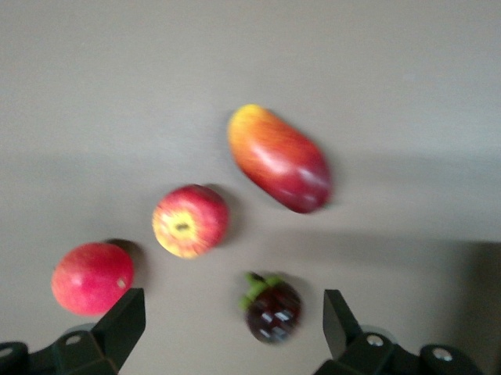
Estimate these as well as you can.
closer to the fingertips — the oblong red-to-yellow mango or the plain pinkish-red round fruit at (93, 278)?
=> oblong red-to-yellow mango
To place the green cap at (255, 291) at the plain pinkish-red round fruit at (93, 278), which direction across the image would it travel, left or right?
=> left
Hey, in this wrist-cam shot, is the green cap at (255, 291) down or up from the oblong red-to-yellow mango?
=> down
